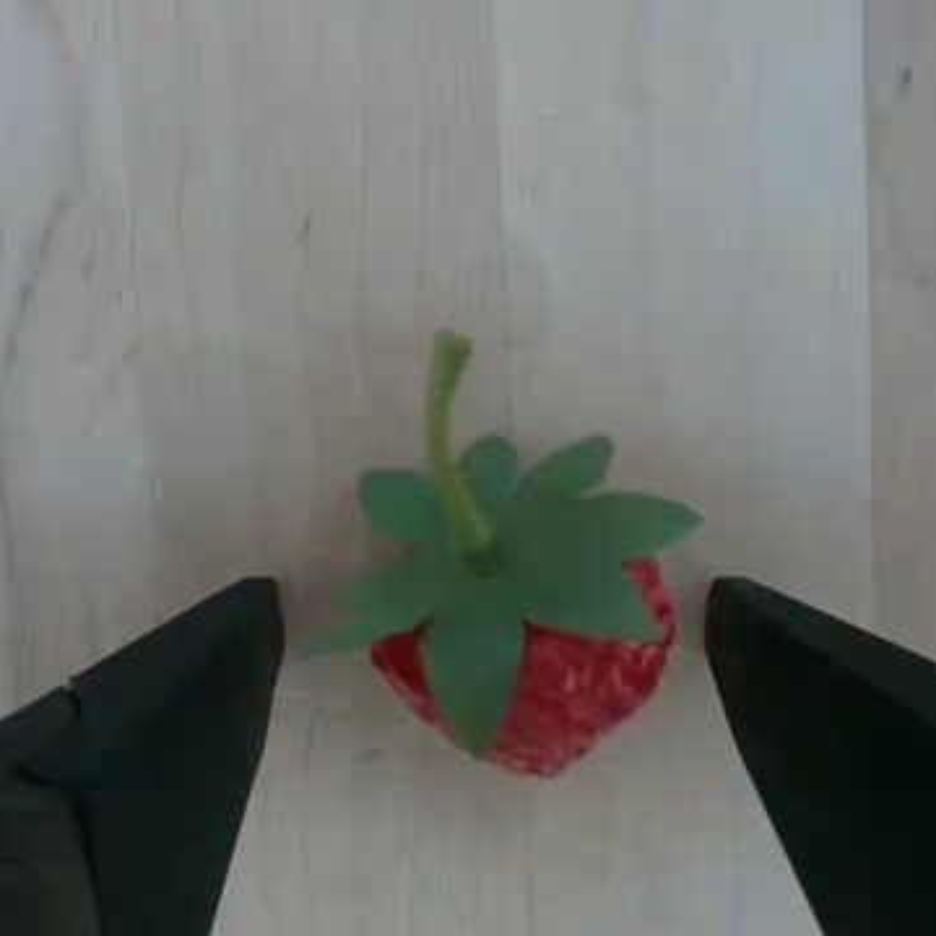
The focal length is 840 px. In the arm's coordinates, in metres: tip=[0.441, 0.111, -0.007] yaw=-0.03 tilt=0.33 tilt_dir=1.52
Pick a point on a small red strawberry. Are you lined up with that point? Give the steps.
Small red strawberry: at (523, 661)
Where the gripper would land: (498, 622)
Gap right in the image ~ 0.000 m
Gap up in the image ~ 0.002 m
Image right, in the arm's axes = (cos(yaw), sin(yaw)) = (cos(-0.03), sin(-0.03)) = (1.000, -0.030)
Image up, in the arm's axes = (-sin(yaw), cos(yaw)) = (0.030, 1.000)
Move = gap right * image right + gap up * image up = 0.000 * (1.000, -0.030) + 0.002 * (0.030, 1.000) = (0.000, 0.002) m
Goal = tip + move = (0.441, 0.111) + (0.000, 0.002) = (0.441, 0.113) m
Length of the move = sqrt(0.000**2 + 0.002**2) = 0.002 m
Lined up (within 0.02 m)? 0.002 < 0.02, so yes
